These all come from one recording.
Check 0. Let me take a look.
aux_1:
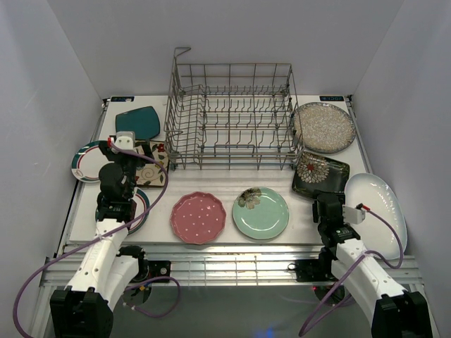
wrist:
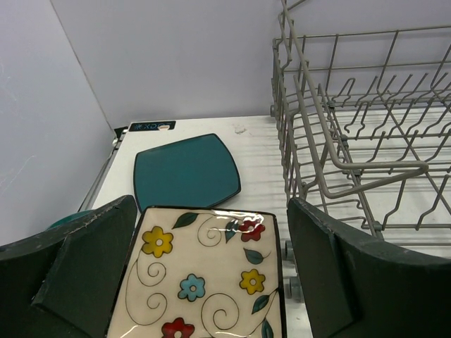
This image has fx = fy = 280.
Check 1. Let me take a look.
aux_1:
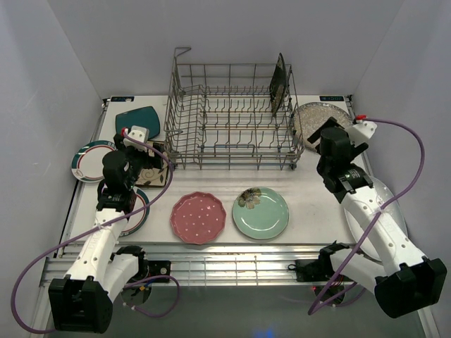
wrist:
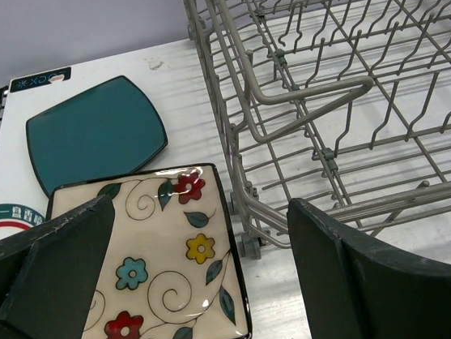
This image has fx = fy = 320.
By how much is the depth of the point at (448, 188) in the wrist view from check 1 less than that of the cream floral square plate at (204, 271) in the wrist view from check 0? 15.1 cm
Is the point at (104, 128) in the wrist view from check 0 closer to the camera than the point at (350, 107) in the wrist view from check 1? No
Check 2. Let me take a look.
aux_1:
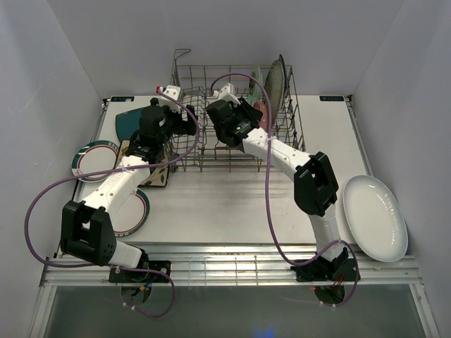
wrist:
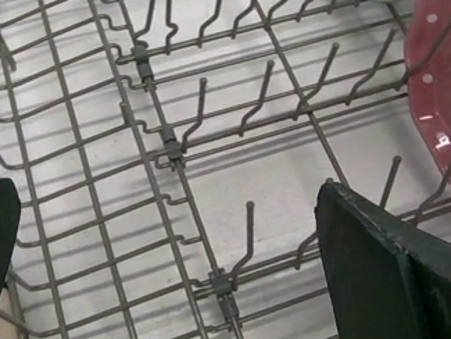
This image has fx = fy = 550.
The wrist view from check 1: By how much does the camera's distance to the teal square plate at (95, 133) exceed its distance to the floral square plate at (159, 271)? 10.6 cm
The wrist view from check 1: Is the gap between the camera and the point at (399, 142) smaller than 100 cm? Yes
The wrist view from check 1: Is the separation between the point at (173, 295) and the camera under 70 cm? Yes
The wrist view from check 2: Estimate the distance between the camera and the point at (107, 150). 41.4 cm
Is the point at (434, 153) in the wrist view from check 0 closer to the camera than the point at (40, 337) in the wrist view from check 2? No
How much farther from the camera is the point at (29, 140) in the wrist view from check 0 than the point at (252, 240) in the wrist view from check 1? 8.8 cm
